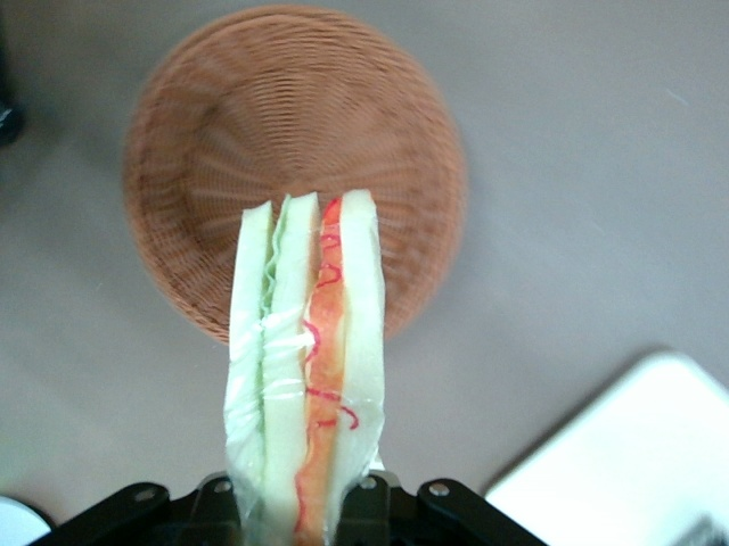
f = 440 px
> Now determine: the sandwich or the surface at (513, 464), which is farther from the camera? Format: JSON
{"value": "surface at (513, 464)"}
